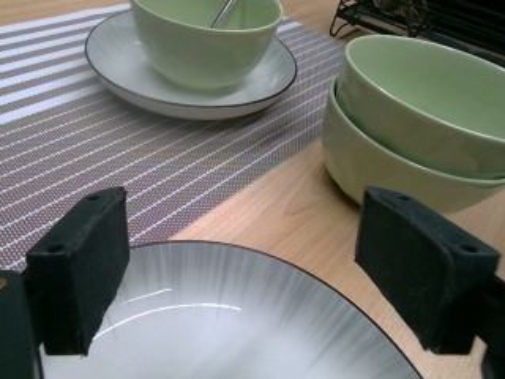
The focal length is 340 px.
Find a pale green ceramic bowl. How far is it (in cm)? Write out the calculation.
Location: (204, 57)
Edges: (142, 45), (269, 45)
Apparent size = 269 - 142 = 127 px
True size ≈ 10.9 cm
Distance = focal length · true size / apparent size = 340 · 10.9 / 127 = 29.2 cm
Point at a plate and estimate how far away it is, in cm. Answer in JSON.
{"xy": [115, 57], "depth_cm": 32.6}
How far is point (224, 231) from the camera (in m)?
0.231
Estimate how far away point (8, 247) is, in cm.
18.2
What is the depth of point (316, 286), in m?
0.169
